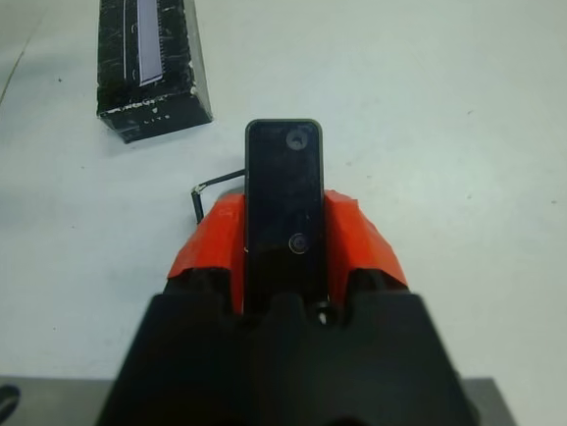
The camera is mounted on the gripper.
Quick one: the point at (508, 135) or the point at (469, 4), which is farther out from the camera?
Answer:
The point at (469, 4).
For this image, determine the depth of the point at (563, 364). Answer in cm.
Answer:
11.3cm.
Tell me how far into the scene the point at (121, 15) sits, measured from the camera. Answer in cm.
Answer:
17.5cm.
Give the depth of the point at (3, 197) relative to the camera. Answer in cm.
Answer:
17.4cm.
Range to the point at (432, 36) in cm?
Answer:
17.4cm.
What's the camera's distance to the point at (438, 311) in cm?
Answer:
12.6cm.
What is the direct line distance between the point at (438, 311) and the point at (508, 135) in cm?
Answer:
9.6cm.
